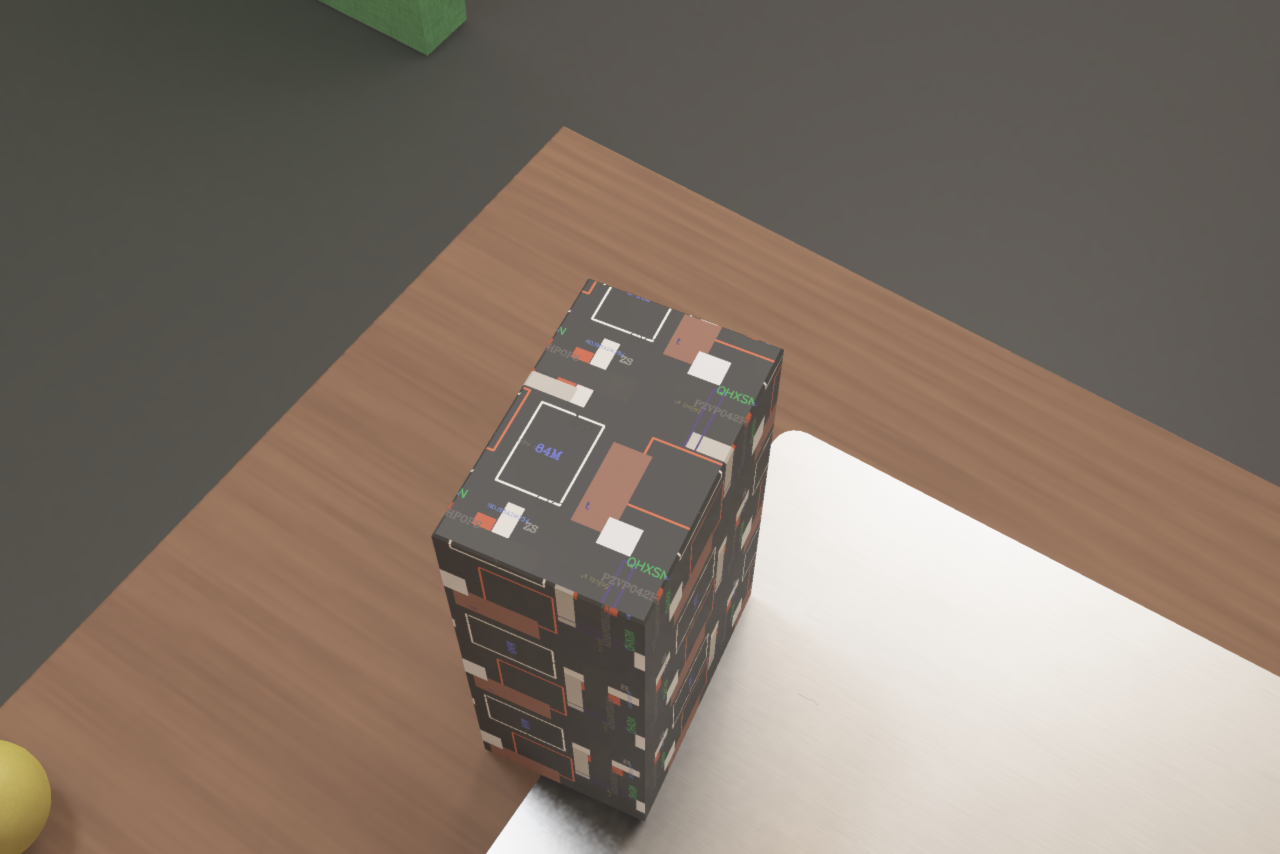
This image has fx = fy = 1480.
Depth order question: does pixel (1224,563) come after the box seen at (611,542) going away from the camera? (yes/no)
Yes.
I want to know how far pixel (721,588) is from the camera. Tell me briefly.
Around 48.9 cm.
Between pixel (55,136) and pixel (958,655), which is nearer the lens? Tell me briefly.
Pixel (958,655), by the look of it.
How far away from the viewer does pixel (681,745) sit? Tell me briefly.
Close to 53.5 cm.
Could you check which is nearer to the camera, pixel (324,118) or pixel (544,670)? Tell me briefly.
That would be pixel (544,670).
